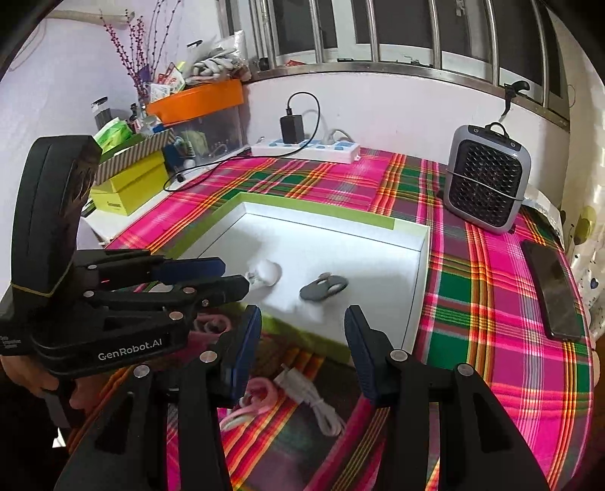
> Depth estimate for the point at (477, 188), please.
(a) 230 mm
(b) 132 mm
a
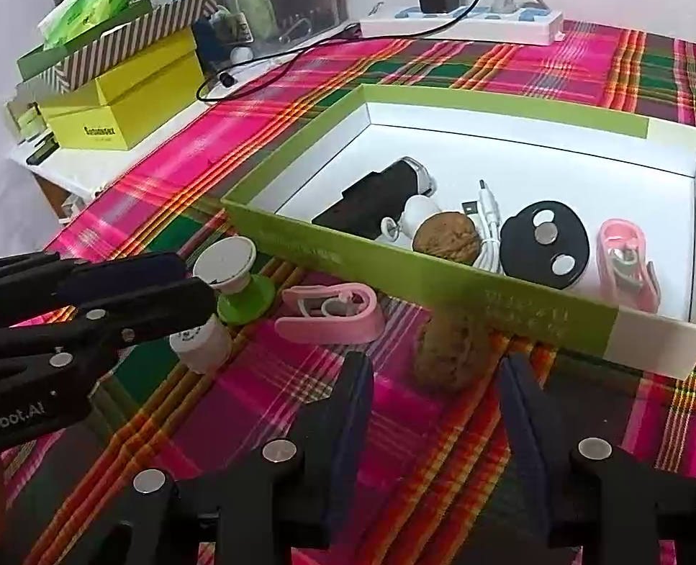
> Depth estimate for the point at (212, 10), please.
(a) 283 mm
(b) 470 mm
b
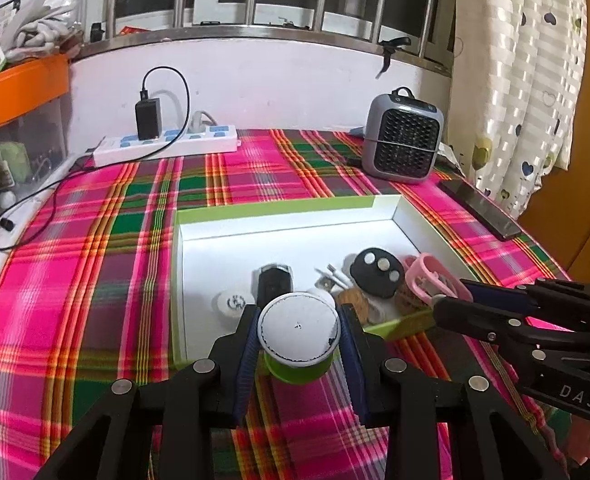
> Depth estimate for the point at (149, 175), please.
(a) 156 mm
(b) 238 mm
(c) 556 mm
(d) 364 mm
d
